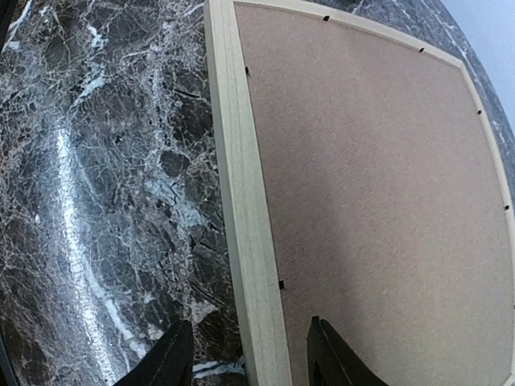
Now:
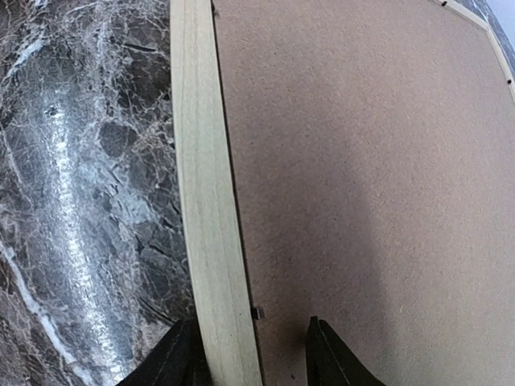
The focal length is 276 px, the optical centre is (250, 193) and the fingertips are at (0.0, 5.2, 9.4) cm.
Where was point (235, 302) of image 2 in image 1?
[268, 276]
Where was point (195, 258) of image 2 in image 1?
[242, 245]
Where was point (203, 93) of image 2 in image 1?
[245, 135]
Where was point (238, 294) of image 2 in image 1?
[270, 271]
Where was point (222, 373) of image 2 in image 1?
[259, 330]
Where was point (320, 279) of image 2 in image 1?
[324, 264]
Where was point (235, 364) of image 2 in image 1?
[268, 323]
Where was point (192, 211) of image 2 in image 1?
[240, 214]
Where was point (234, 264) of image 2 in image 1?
[268, 250]
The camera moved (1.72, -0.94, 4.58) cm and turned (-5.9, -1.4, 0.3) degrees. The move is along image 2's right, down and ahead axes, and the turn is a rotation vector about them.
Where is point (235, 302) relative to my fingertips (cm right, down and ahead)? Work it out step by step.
Same point in image 1: (268, 276)
Lens distortion: small
Without the rotation = (268, 276) rotated by (5.9, 1.4, -0.3) degrees = (275, 246)
Parallax in y = 246 - 302 = -56 px
Pixels from centre = 246 - 193 = 53 px
Depth = (focal length × move down - pixels from centre × move ahead) / parallax = (276 × (-0.94) - 53 × 4.58) / (-56) = (-259.44 - 242.74) / (-56) = -502.18 / (-56) = 9.0 cm
Right of the camera ≈ -0.5 cm
Down from the camera ≈ 3.7 cm
Offset = (right, down, depth) - fingertips = (-0.5, 3.7, 9.0) - (0.0, 5.2, 9.4) = (-0.5, -1.5, -0.4) cm
Would the fingertips close on that exact spot? maybe
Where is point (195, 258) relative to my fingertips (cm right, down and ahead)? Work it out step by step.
Same point in image 1: (242, 245)
Lens distortion: small
Without the rotation = (242, 245) rotated by (5.9, 1.4, -0.3) degrees = (249, 216)
Parallax in x = 249 - 195 = 54 px
Pixels from centre = 249 - 250 = -1 px
Depth = (focal length × move right - pixels from centre × move ahead) / parallax = (276 × 1.72 - (-1) × 4.58) / 54 = (474.72 - (-4.58)) / 54 = 479.3 / 54 = 8.9 cm
Right of the camera = (x - centre x) × depth / focal length = (195 - 250) × 8.9 / 276 = -1.8 cm
Down from the camera = (y - centre y) × depth / focal length = (258 - 193) × 8.9 / 276 = 2.1 cm
Offset = (right, down, depth) - fingertips = (-1.8, 2.1, 8.9) - (0.0, 5.2, 9.4) = (-1.8, -3.1, -0.5) cm
Would the fingertips close on that exact spot? no
